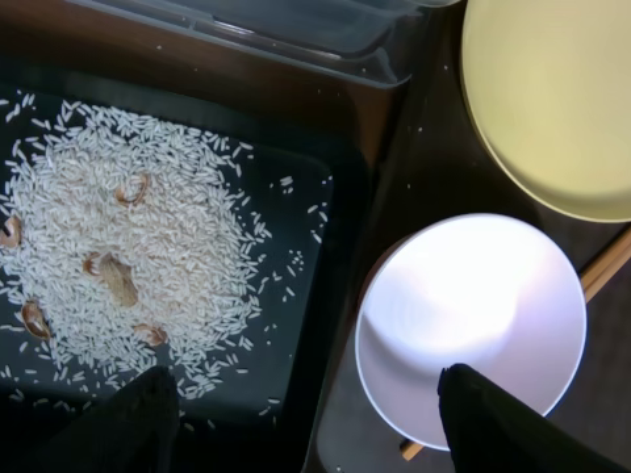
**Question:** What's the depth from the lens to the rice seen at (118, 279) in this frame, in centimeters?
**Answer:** 22.1 cm, roughly.

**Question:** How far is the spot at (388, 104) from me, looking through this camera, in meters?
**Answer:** That's 0.237 m.

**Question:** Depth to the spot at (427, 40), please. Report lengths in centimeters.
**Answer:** Close to 23.4 cm.

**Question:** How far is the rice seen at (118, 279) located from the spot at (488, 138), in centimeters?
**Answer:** They're about 21.6 cm apart.

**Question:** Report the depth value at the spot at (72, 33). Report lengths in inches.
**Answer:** Approximately 8.3 in.

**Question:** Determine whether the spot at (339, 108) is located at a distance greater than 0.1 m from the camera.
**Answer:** yep

